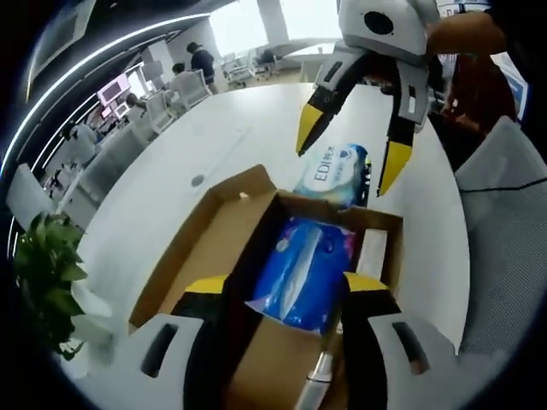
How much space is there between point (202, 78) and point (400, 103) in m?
3.132

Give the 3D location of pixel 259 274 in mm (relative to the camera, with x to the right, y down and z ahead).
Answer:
(-25, 88, 196)

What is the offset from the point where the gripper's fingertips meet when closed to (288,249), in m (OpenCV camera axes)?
(0.011, 0.008, 0.077)

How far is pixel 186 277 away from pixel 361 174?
1.081 ft

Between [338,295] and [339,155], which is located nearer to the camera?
[338,295]

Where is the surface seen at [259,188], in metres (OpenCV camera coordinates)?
(-0.029, -0.013, 0.241)

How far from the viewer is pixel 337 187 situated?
24.1 centimetres

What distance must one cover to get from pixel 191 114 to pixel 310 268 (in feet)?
3.165

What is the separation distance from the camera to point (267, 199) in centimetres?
22.2

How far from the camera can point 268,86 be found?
805 mm

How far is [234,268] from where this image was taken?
17.0 centimetres

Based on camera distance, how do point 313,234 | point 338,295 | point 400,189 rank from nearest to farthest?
point 338,295 < point 313,234 < point 400,189

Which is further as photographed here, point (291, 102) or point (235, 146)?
point (291, 102)

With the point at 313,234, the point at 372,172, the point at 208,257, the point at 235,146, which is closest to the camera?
the point at 313,234

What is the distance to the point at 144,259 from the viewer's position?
298mm

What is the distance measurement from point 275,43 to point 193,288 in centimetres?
518.5

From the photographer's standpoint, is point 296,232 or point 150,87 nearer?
point 296,232

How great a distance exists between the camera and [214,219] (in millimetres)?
305

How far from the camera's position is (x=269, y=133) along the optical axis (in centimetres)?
48.0

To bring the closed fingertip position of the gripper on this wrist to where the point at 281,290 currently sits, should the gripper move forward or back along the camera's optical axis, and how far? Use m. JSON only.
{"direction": "forward", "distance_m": 0.048}

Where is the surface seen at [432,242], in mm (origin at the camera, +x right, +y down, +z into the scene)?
(243, 70, 209)

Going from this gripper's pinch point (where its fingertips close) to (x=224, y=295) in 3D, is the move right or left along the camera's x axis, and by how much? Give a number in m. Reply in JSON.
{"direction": "left", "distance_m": 0.029}

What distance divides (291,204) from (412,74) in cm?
19.4

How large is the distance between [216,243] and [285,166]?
20.8 centimetres

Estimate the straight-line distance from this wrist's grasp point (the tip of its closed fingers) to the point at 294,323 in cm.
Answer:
8.1

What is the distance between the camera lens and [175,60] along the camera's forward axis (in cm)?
365.3

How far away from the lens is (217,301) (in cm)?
8.0
